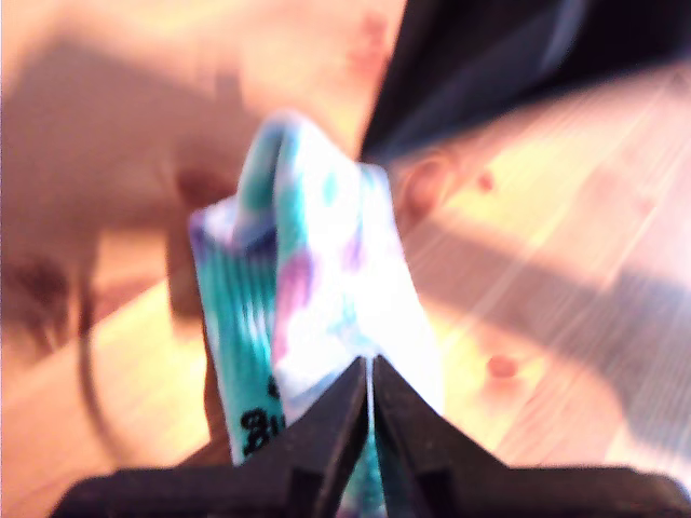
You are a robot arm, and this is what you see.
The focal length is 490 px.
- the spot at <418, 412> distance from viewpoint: 9.7 cm
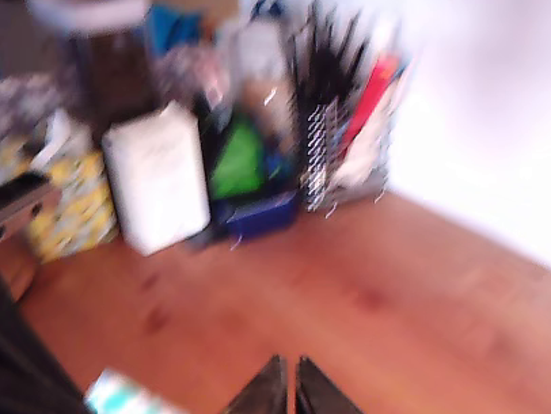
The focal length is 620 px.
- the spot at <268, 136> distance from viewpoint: 91.0 cm
